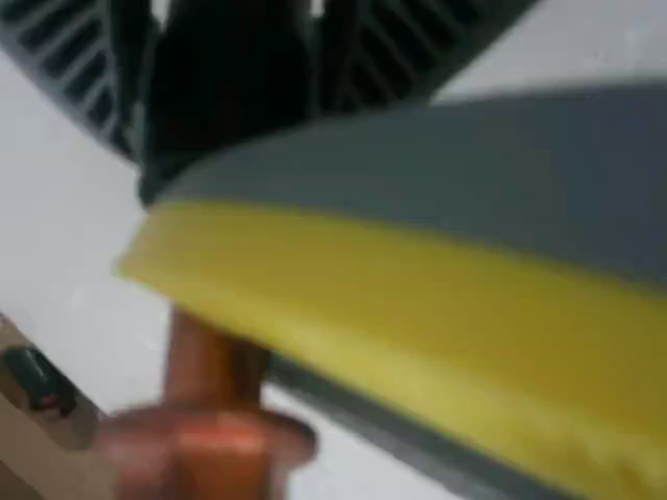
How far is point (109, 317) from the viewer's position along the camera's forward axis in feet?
0.81

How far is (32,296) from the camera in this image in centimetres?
25.1

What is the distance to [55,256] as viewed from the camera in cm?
26.8

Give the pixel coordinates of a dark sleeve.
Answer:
(224, 74)

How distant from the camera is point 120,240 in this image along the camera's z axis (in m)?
0.28

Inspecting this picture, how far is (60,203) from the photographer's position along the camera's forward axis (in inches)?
11.62
